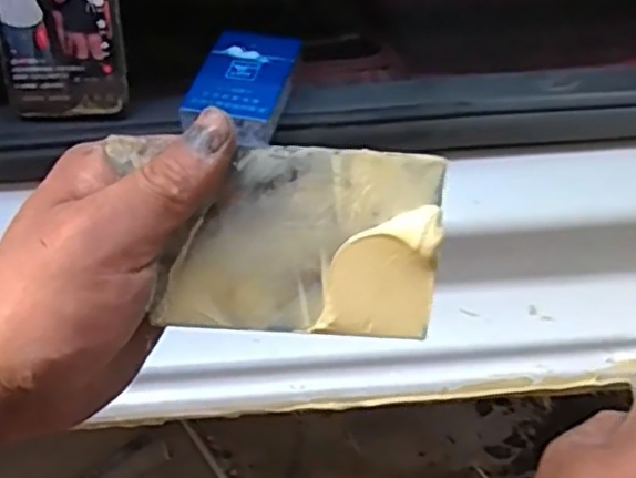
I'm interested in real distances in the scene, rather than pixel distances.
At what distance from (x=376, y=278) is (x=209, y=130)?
0.089 meters

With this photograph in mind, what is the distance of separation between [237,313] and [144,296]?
4.4cm

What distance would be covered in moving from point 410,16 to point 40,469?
1.875 feet

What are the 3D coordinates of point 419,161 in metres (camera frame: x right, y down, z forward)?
(0.039, -0.030, 0.286)

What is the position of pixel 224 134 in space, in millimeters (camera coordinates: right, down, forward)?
(-35, -38, 263)

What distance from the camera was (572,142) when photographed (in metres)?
0.480

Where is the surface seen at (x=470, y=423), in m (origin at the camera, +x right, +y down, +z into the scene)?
(0.152, 0.186, 0.749)

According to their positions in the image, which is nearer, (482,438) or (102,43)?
(102,43)

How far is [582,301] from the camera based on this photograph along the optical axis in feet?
1.585

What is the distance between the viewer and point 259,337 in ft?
1.504

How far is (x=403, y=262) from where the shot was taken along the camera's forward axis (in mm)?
292

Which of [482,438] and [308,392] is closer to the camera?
[308,392]

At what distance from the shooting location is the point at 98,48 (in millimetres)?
434

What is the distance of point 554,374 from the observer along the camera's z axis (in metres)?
0.472

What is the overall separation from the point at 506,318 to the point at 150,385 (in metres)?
0.229

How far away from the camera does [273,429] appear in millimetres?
745

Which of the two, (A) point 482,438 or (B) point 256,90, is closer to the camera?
(B) point 256,90

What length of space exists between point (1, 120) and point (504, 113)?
0.323m

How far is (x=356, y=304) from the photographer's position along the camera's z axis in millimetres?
295

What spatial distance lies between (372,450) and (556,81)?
1.359 feet

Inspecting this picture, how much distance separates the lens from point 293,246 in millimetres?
288
